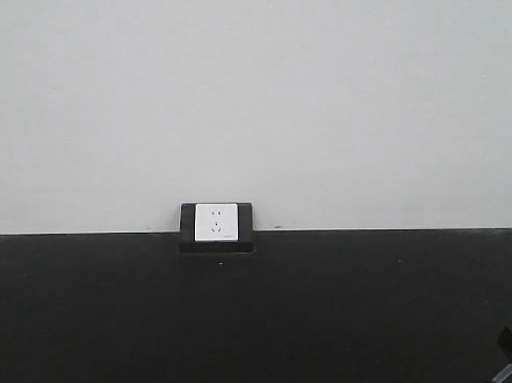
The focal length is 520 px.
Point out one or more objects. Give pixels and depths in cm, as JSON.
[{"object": "black socket housing box", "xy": [219, 227], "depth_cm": 103.5}]
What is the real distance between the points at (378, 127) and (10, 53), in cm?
70.8
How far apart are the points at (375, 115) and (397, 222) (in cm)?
24.6
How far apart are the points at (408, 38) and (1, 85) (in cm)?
76.5
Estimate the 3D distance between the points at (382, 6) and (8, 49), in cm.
68.5
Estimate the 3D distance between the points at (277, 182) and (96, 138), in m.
0.371
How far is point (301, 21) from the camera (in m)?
0.941
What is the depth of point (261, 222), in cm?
110.5
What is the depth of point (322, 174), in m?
1.061
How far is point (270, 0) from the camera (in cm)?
92.3
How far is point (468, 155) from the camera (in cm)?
106.9
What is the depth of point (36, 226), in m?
1.101
